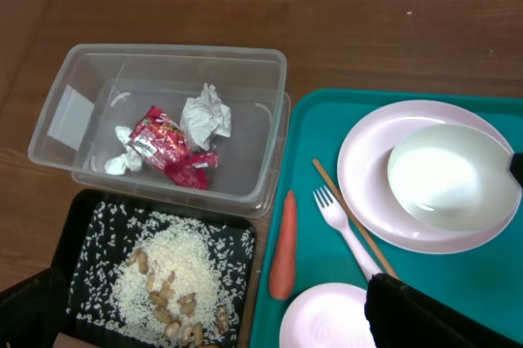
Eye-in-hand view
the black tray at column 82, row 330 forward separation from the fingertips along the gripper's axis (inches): 9
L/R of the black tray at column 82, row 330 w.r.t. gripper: left
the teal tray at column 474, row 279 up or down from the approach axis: down
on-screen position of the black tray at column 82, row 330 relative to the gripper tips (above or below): below
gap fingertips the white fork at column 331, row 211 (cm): 32
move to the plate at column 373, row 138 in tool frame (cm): 20 right, 6 down, 31 forward
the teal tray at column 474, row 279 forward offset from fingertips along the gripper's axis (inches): 7
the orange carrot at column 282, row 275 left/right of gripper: right
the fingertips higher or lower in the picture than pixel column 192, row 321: higher
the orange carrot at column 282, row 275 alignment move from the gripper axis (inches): 3 right, 7 down
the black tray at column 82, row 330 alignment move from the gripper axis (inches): 7 left, 12 down
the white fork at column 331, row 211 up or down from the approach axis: down
